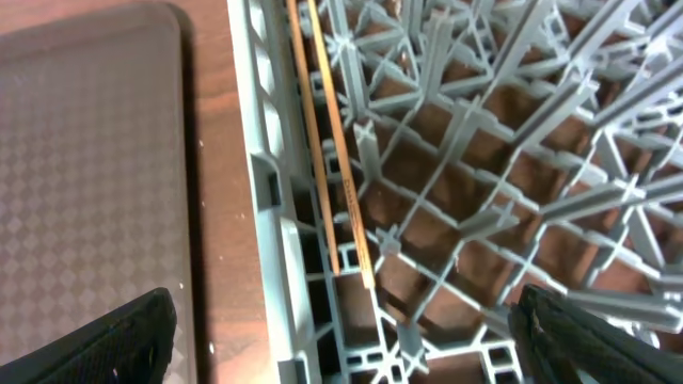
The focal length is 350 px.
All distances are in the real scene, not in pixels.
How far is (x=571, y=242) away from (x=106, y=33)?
0.43 m

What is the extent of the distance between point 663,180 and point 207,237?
30.9cm

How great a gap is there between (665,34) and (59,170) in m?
0.48

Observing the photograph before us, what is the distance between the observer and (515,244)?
23.4 cm

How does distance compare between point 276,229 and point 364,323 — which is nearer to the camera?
point 276,229

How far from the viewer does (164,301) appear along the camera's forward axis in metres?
0.09

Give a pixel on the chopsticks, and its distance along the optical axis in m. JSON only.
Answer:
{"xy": [344, 162], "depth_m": 0.243}

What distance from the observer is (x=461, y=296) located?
23.1cm

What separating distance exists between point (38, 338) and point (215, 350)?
147 millimetres

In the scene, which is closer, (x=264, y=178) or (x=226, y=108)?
(x=264, y=178)

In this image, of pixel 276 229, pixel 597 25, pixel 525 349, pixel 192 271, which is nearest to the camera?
pixel 525 349

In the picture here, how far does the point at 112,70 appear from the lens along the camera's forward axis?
1.042ft

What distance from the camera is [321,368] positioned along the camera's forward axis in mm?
229

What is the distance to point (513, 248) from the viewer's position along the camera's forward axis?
0.23 meters

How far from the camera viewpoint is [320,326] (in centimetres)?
22.6

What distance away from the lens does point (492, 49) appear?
0.25 meters

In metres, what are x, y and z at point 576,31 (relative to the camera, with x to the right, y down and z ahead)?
(0.177, -0.118, 0.254)

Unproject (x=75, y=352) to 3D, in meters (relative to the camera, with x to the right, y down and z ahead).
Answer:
(-0.047, 0.029, 0.062)
